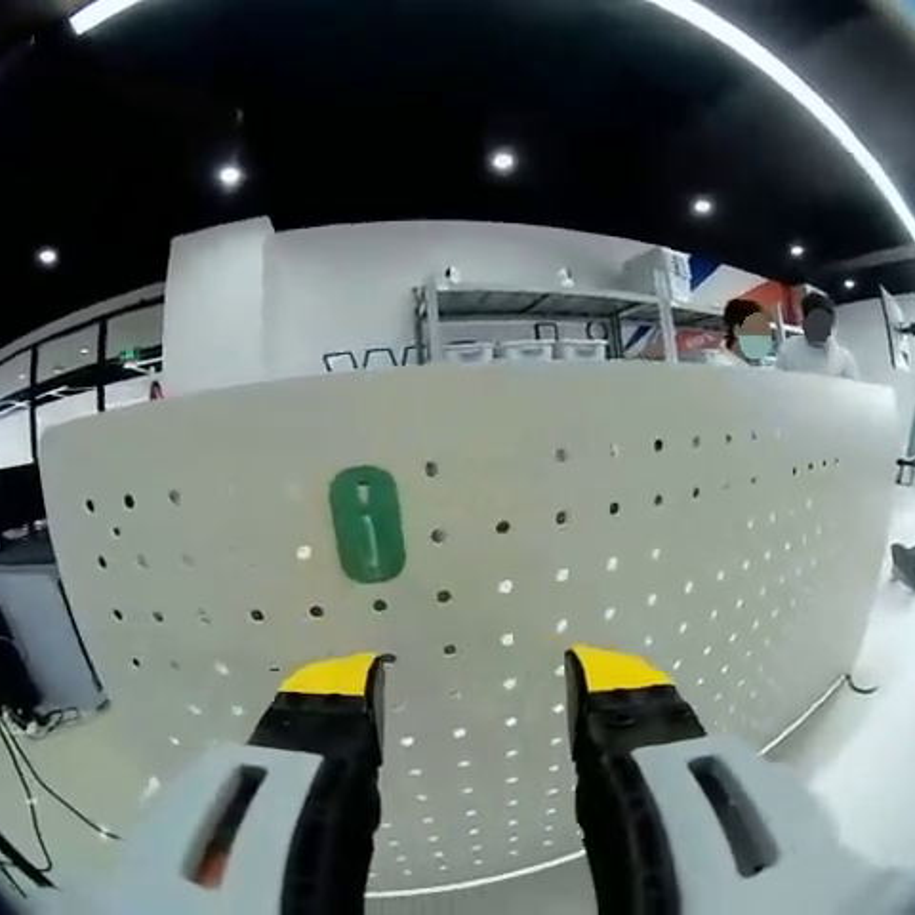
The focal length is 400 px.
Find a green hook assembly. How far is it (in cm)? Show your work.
Pixel: (366, 525)
Edges: (332, 529), (402, 519)
Size in the image = sqrt((402 - 332)^2 + (529 - 519)^2) = 71 px
Physical size: about 2.7 cm
Depth = focal length * physical size / size in the image = 400 * 2.7 / 71 = 15.2 cm
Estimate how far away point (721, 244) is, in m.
2.90
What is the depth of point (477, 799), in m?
0.17
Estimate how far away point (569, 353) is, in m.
2.13
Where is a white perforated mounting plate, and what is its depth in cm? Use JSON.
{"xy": [649, 553], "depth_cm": 17.7}
